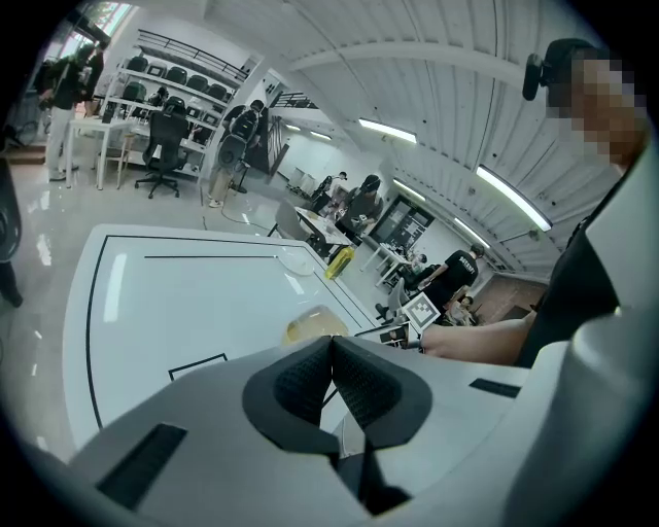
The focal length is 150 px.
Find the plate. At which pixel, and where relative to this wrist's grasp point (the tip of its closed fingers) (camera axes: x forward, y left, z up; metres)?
[296,260], offset (0.474, 0.142, 0.058)

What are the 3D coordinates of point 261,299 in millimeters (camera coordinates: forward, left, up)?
(373, 179, -94)

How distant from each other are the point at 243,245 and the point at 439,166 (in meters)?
4.022

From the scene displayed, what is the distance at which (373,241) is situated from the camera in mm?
5253

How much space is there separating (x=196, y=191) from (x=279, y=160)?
401.2 centimetres

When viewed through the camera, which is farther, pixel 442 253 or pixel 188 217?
pixel 442 253

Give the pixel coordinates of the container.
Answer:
(314, 326)

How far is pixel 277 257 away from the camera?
21.22 inches

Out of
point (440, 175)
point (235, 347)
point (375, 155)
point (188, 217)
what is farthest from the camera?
point (375, 155)

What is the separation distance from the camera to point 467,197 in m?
2.869

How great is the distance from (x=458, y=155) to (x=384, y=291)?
3.199 metres

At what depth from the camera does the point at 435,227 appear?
4495mm

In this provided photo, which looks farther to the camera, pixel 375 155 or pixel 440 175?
pixel 375 155

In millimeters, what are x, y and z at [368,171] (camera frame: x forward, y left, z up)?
(4154, -1088, 2688)

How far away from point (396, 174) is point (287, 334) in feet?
17.998

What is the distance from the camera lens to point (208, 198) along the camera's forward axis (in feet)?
6.771

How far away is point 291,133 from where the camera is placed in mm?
4740

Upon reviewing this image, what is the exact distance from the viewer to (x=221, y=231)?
68.49 inches

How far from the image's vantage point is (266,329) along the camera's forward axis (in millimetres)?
321
